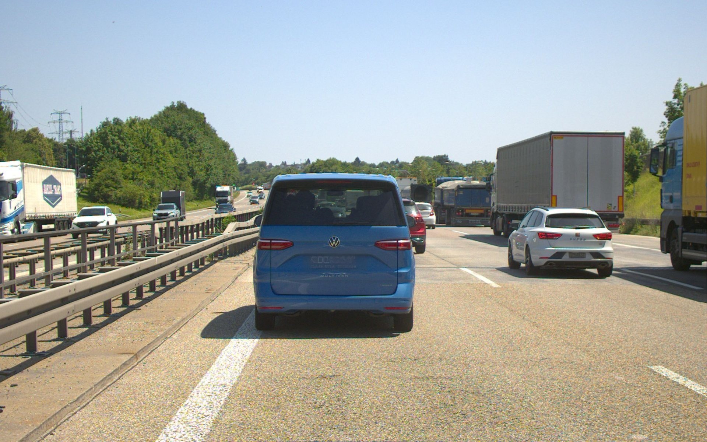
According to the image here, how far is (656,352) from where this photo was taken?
13120mm

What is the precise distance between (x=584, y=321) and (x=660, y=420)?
25.2 ft

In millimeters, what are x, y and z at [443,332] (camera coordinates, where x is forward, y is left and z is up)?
(14914, -1091, -1362)

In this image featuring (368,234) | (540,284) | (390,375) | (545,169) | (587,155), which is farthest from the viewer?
(545,169)

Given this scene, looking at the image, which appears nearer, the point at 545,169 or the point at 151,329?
the point at 151,329

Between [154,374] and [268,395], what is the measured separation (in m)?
1.62

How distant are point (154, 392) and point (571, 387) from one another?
3457 mm

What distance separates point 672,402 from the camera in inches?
384

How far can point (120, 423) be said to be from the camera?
28.6 feet

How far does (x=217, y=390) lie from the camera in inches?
403

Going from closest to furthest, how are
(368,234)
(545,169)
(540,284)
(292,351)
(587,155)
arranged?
(292,351) → (368,234) → (540,284) → (587,155) → (545,169)

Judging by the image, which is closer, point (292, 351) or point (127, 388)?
point (127, 388)

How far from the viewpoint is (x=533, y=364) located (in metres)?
12.1

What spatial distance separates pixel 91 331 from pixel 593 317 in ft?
22.5

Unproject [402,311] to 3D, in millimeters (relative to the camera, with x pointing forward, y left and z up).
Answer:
(13937, -567, -1039)

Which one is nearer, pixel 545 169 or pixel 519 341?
pixel 519 341

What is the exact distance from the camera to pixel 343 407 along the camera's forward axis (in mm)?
9496

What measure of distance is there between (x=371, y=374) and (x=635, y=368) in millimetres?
2496

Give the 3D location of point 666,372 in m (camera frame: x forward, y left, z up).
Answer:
(11.57, -2.89, -1.42)

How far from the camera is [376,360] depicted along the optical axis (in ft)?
40.1

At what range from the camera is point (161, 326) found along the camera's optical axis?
1471cm

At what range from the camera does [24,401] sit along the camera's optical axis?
917 centimetres

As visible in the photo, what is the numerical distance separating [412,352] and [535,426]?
4309mm
